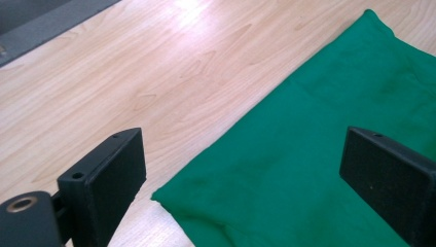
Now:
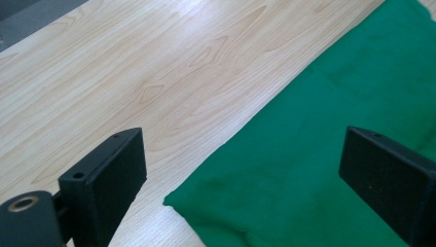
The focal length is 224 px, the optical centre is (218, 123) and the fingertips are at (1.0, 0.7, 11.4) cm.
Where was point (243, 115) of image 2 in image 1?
[226, 122]
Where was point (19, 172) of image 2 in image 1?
[20, 172]
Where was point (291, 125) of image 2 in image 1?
[269, 130]
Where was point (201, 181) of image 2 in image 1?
[185, 179]
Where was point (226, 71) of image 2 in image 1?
[213, 82]
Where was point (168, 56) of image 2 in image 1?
[161, 68]
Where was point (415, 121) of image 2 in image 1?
[380, 128]
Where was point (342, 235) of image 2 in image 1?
[313, 229]
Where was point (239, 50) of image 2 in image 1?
[225, 64]
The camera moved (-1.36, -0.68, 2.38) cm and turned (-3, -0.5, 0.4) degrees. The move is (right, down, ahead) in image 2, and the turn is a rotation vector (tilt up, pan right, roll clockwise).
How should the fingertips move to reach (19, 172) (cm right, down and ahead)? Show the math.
In image 1: (20, 172)
Lens distortion: small
Without the rotation = (20, 172) rotated by (3, 0.5, -0.4) degrees = (26, 161)
Shift in y = 161 - 172 = -11 px
Pixels from centre = 161 - 123 = 38 px
Depth = (focal length * move down - pixels from centre * move ahead) / shift = (224 * (-0.68) - 38 * 2.38) / (-11) = (-152.32 - 90.44) / (-11) = -242.76 / (-11) = 22.1 cm
Right of the camera: about -19.9 cm
Down from the camera: about 4.9 cm
Offset = (right, down, depth) - fingertips = (-19.9, 4.9, 22.1) - (1.0, 0.7, 11.4) = (-20.9, 4.2, 10.7) cm
Is that point where the fingertips would close? no
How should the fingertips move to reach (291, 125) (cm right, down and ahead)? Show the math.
In image 1: (269, 130)
Lens distortion: small
Without the rotation = (269, 130) rotated by (3, 0.5, -0.4) degrees = (271, 118)
Shift in x = 271 - 291 = -20 px
Pixels from centre = 271 - 218 = 53 px
Depth = (focal length * move right - pixels from centre * move ahead) / shift = (224 * (-1.36) - 53 * 2.38) / (-20) = (-304.64 - 126.14) / (-20) = -430.78 / (-20) = 21.5 cm
Right of the camera = (x - centre x) * depth / focal length = (291 - 218) * 21.5 / 224 = 7.0 cm
Down from the camera = (y - centre y) * depth / focal length = (125 - 123) * 21.5 / 224 = 0.2 cm
Offset = (right, down, depth) - fingertips = (7.0, 0.2, 21.5) - (1.0, 0.7, 11.4) = (6.0, -0.5, 10.1) cm
Is that point where the fingertips would close? no
